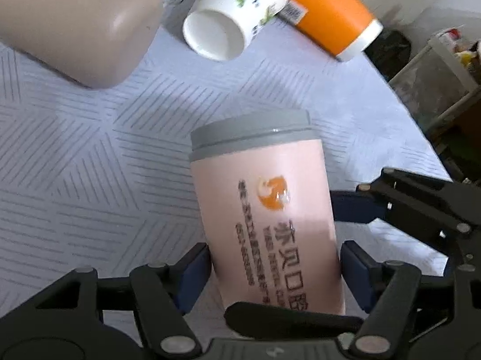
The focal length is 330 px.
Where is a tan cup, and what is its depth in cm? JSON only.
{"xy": [258, 168], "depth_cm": 12.3}
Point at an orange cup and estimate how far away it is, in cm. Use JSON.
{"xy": [322, 6], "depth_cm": 29.4}
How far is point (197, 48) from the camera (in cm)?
25.1
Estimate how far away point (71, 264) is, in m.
0.147
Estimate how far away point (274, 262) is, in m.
0.124
